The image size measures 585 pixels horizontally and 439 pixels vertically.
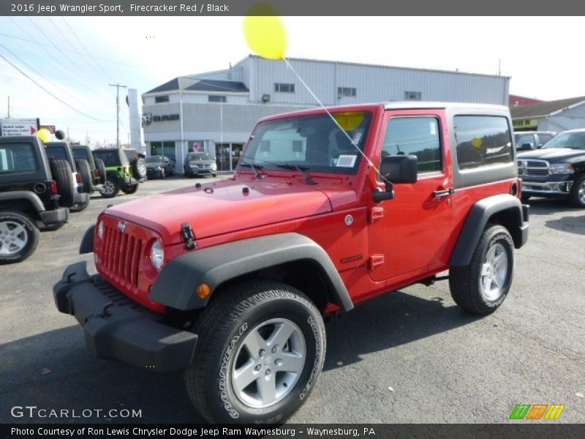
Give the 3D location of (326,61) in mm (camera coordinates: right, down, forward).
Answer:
(2672, -12384, 33750)

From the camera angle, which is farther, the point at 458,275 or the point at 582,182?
the point at 582,182

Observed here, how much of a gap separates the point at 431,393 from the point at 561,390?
2.96ft

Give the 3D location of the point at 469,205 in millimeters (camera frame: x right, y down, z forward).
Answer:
(1636, -125, 3963)

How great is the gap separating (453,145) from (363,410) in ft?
7.72

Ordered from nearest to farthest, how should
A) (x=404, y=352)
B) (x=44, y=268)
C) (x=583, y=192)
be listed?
1. (x=404, y=352)
2. (x=44, y=268)
3. (x=583, y=192)

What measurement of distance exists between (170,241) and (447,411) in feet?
6.76

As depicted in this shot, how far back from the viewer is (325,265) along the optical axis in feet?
9.07

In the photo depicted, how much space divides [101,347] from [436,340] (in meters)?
2.73

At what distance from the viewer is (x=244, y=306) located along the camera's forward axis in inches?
96.4

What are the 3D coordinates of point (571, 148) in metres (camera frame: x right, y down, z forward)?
(7.33, -1.85, 11.29)

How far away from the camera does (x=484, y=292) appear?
4219 millimetres

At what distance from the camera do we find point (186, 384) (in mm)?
2451

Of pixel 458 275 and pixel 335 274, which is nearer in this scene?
pixel 335 274

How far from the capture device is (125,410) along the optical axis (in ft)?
9.39

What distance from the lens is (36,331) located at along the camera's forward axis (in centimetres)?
412

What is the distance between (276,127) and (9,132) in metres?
25.6

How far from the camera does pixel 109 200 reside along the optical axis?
15.8 m

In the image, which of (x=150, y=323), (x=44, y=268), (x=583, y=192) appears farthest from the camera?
(x=583, y=192)

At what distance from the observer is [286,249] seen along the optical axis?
8.46 feet

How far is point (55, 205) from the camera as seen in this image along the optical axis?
290 inches

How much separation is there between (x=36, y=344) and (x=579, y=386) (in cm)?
440

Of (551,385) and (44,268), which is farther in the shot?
(44,268)
